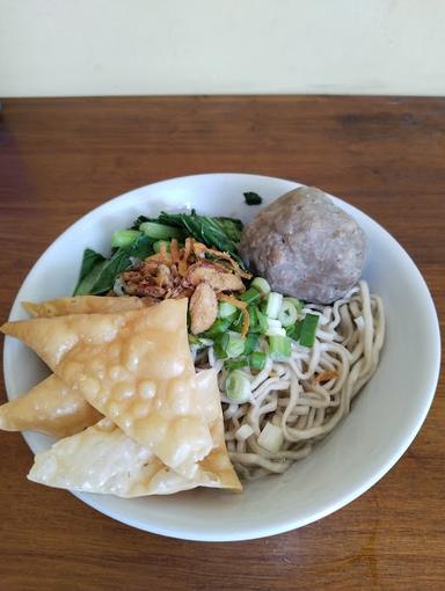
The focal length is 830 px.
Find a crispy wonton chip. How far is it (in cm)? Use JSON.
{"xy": [132, 460], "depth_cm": 33.6}
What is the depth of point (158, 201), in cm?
43.6
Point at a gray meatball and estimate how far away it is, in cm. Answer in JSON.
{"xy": [305, 246], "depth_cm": 38.7}
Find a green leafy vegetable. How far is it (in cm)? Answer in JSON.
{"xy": [203, 230], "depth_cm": 41.1}
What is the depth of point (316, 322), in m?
0.401
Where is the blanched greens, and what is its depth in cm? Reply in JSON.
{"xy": [148, 243], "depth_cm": 41.5}
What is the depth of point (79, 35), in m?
0.532
